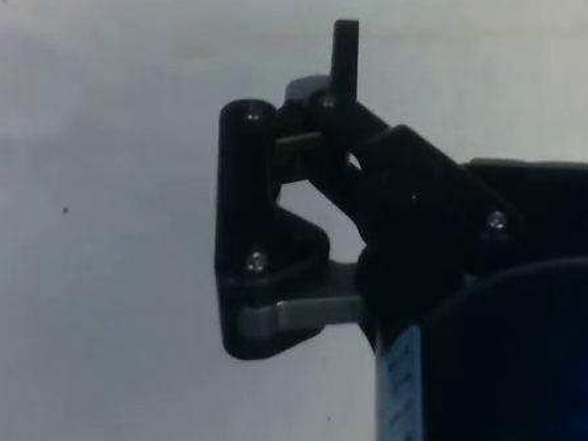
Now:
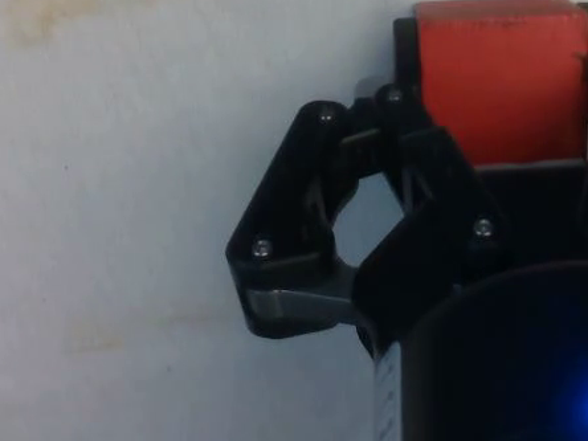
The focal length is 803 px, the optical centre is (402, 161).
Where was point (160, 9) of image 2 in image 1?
out of view
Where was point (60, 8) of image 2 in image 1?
out of view
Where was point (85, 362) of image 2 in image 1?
[188, 66]
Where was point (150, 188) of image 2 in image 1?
out of view
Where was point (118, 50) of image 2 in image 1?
out of view
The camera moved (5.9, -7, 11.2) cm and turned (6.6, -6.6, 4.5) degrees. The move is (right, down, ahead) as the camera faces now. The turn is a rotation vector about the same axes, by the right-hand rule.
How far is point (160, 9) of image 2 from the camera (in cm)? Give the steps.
Match in image 1: out of view, so can't triangulate
Estimated depth ≈ 26.9 cm
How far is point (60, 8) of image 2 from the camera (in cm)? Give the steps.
Match in image 1: out of view, so can't triangulate
Estimated depth ≈ 26.8 cm
